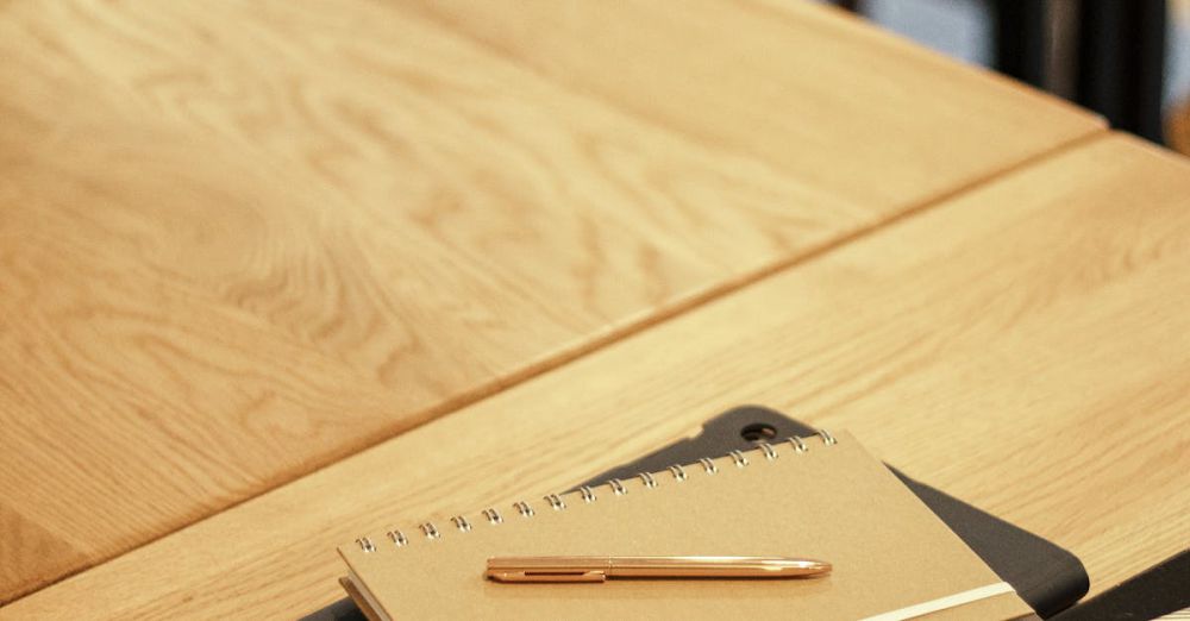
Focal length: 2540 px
Question: Not the length, the width: how wide is the pen clip?
Answer: about 0.4 cm

Question: Determine whether the spiral wire coil or the pen clip is larger by longest dimension.
Answer: the spiral wire coil

Question: how long the gold pen in real life
Answer: about 13.2 cm

